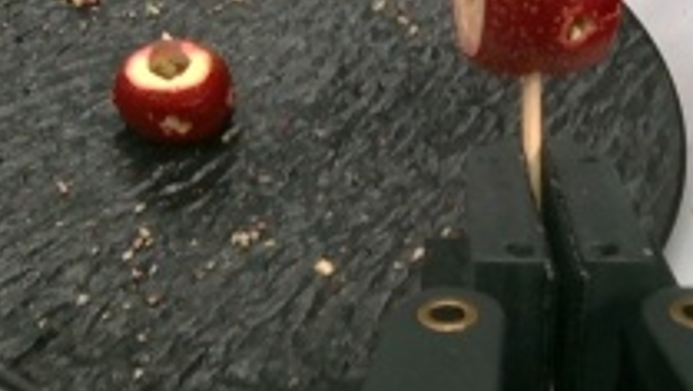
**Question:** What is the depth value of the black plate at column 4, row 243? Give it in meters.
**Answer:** around 0.174 meters

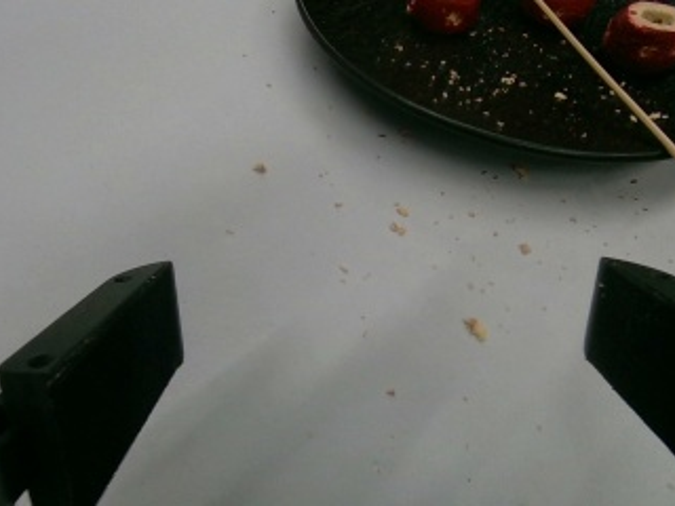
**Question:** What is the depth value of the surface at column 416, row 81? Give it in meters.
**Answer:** around 0.175 meters

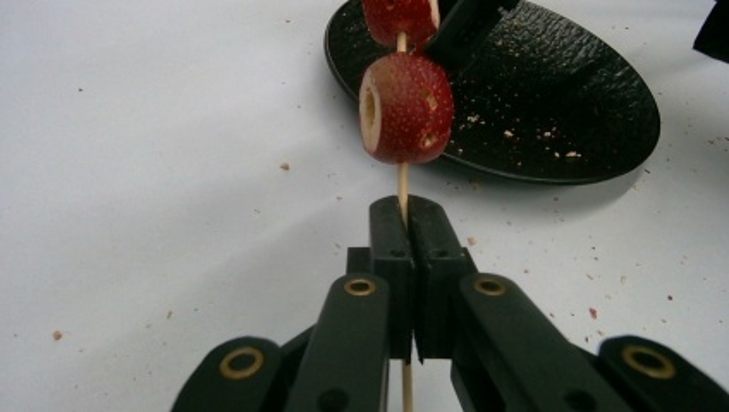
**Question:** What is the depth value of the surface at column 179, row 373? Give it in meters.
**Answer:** around 0.125 meters

